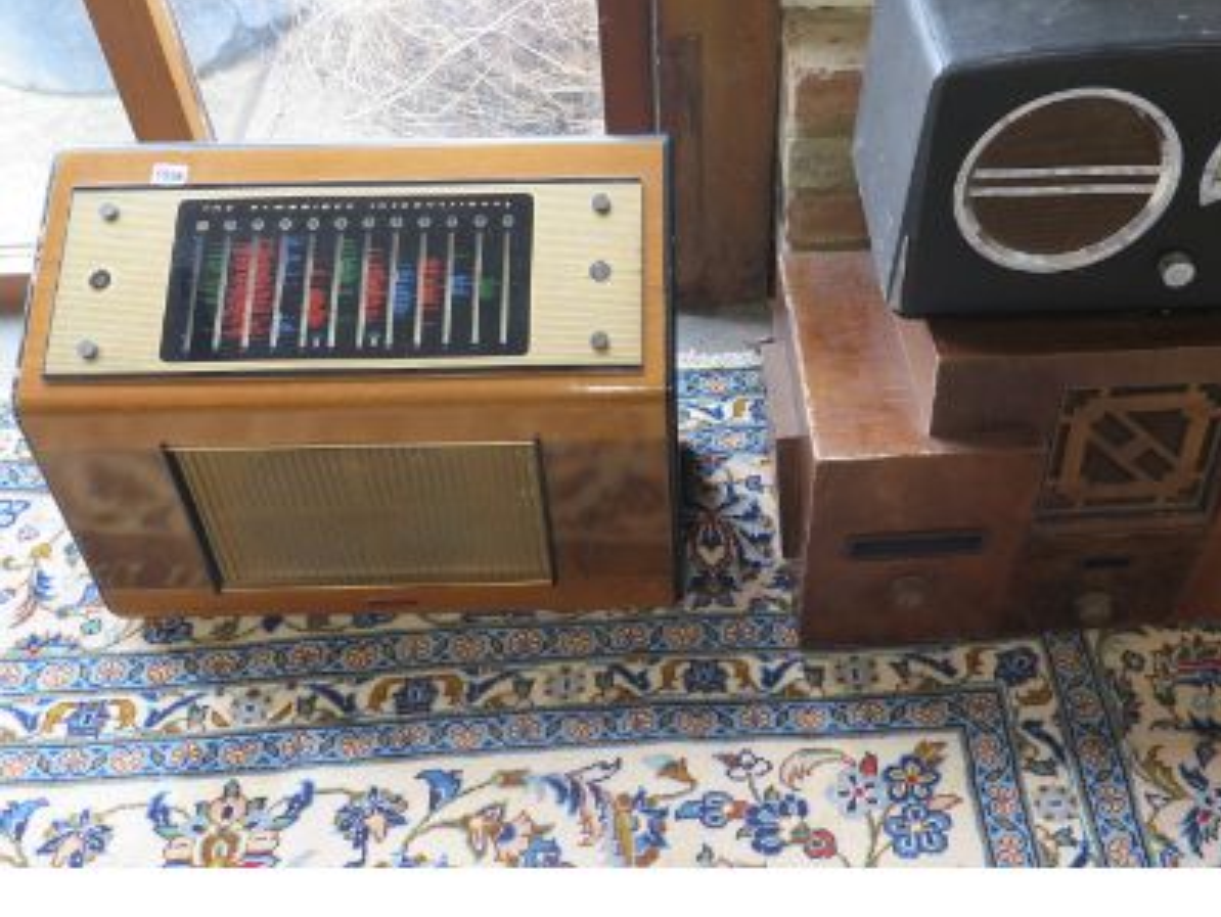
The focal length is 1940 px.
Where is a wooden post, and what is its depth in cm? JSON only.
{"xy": [719, 29], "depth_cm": 190.1}
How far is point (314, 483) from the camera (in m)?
1.690
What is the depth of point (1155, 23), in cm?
145.6
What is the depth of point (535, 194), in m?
1.653
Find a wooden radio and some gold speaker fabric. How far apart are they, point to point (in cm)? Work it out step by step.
Wooden radio: at (360, 378), depth: about 161.8 cm
Gold speaker fabric: at (369, 513), depth: about 172.3 cm
Gap in the image plane: about 12.3 cm
Depth gap = 172.3 - 161.8 = 10.5 cm
Total distance = sqrt(gap in the image plane^2 + depth gap^2) = sqrt(12.3^2 + 10.5^2) = 16.2 cm
